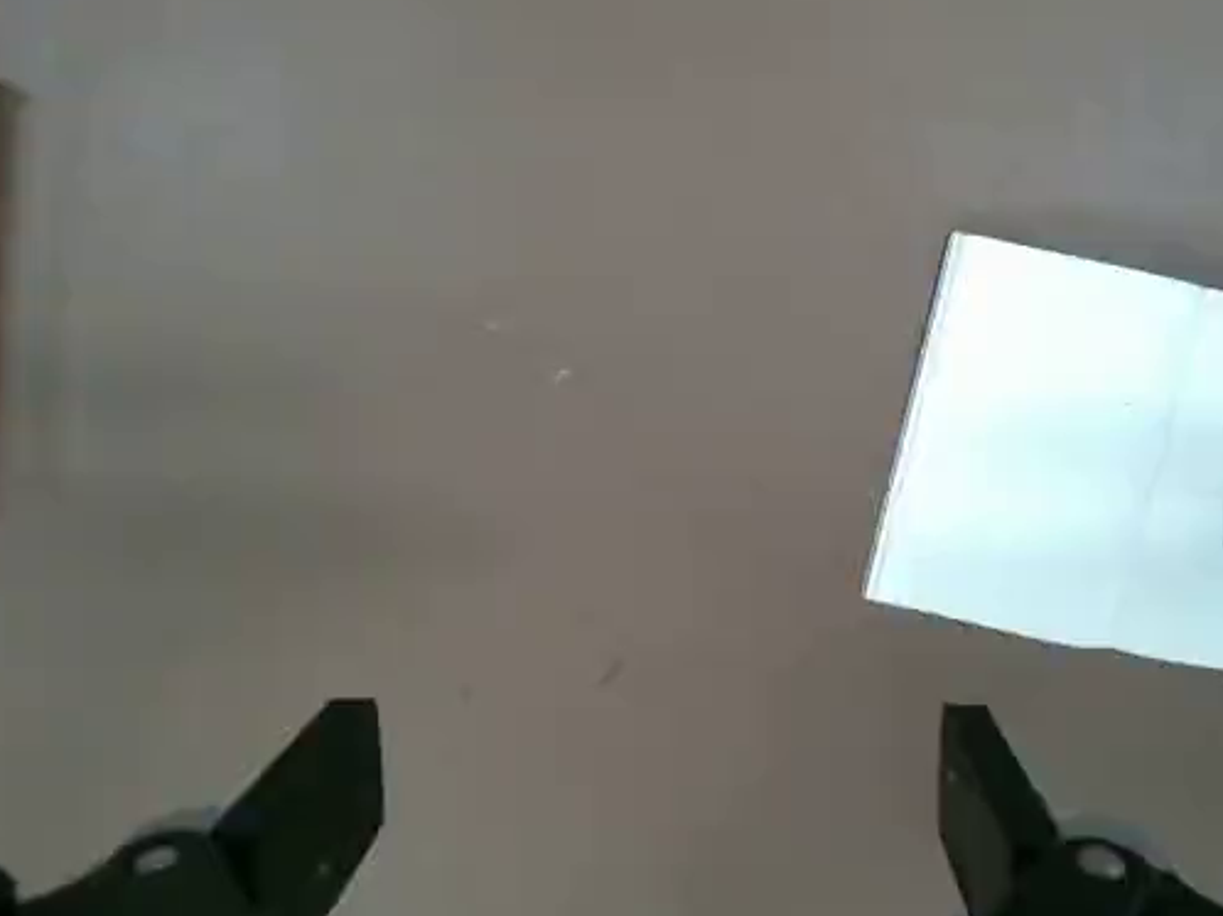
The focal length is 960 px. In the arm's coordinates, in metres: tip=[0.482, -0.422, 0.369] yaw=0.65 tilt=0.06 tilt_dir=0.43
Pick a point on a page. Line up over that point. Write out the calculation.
Page: pixel (1032, 448)
Spot straight below the gripper: (674, 403)
Error right in the picture: about 0.200 m
Error up in the picture: about -0.025 m
Picture right, in the arm's axes = (cos(yaw), sin(yaw)) = (cos(0.65), sin(0.65)) = (0.796, 0.605)
Picture up, in the arm's axes = (-sin(yaw), cos(yaw)) = (-0.605, 0.796)
Move = error right * picture right + error up * picture up = 0.200 * (0.796, 0.605) + (-0.025) * (-0.605, 0.796) = (0.174, 0.101) m
Goal = tip + move = (0.482, -0.422) + (0.174, 0.101) = (0.656, -0.321) m
Distance to move = sqrt(0.174^2 + 0.101^2) = 0.201 m
Lined up before moving (within 0.02 m)? 0.201 >= 0.02, so no
